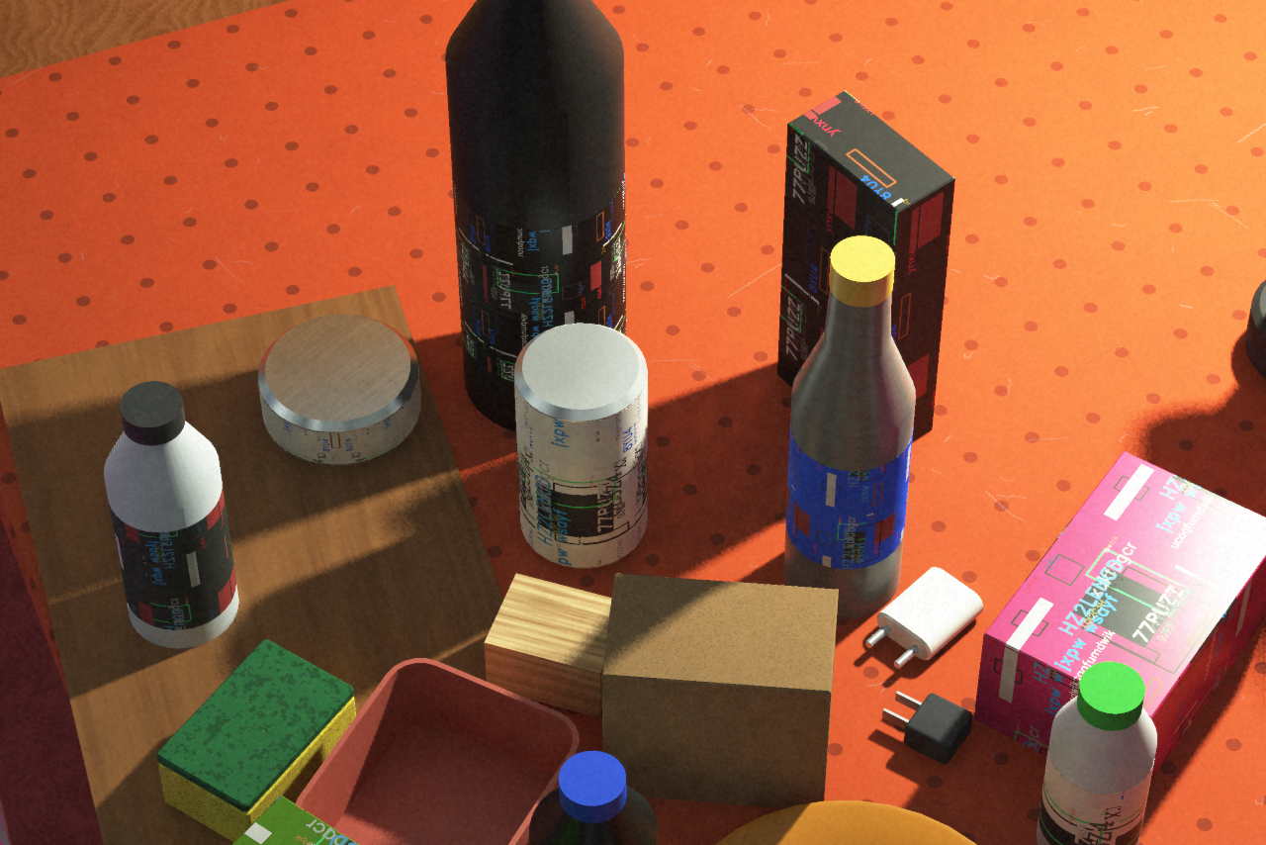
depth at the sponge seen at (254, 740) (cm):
164
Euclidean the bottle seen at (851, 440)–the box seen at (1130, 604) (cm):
16
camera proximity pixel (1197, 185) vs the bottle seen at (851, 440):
bottle seen at (851, 440)
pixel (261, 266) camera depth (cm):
191
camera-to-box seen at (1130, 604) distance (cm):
166
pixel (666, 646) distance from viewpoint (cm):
161
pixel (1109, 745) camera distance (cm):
156
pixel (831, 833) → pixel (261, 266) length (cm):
50
